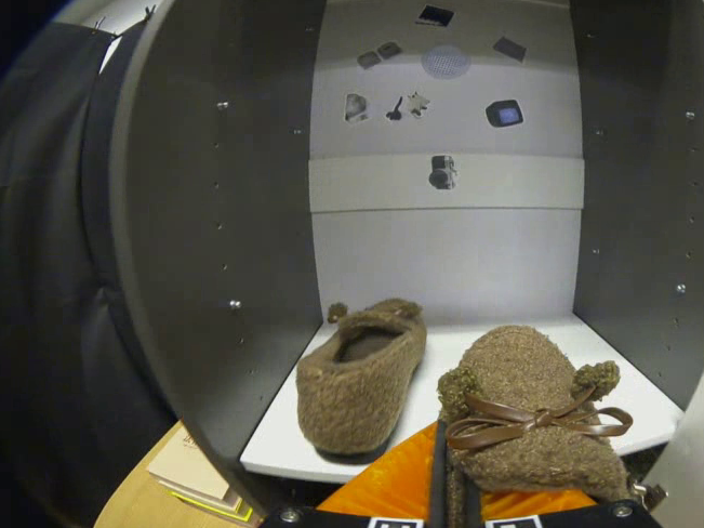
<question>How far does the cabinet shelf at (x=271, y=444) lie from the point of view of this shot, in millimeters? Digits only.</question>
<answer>231</answer>
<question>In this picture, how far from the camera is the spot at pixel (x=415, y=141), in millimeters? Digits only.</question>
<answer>395</answer>
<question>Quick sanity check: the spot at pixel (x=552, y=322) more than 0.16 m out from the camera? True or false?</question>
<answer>True</answer>
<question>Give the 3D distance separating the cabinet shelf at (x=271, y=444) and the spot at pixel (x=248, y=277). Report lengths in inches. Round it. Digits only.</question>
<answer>6</answer>
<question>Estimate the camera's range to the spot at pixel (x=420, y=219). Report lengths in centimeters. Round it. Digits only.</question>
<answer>41</answer>
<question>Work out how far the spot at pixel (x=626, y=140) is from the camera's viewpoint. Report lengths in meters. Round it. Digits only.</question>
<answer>0.25</answer>
